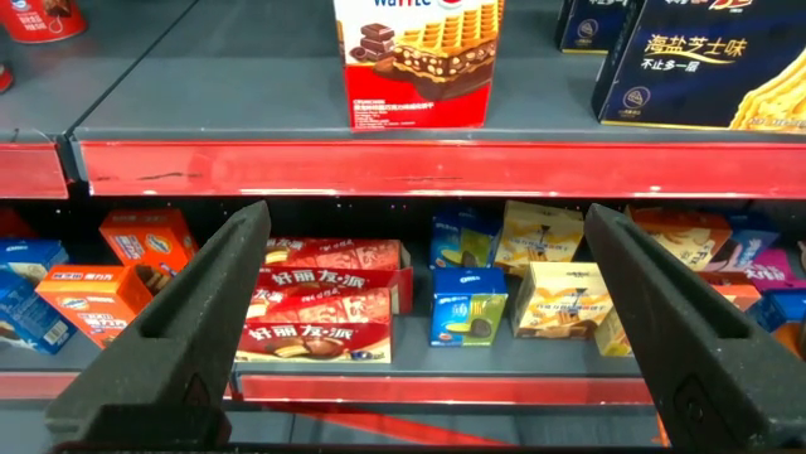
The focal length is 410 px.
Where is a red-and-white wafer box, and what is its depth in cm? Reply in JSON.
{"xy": [418, 61], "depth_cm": 22.9}
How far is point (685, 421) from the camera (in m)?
0.081
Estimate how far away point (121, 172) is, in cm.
26.6
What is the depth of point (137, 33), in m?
0.379
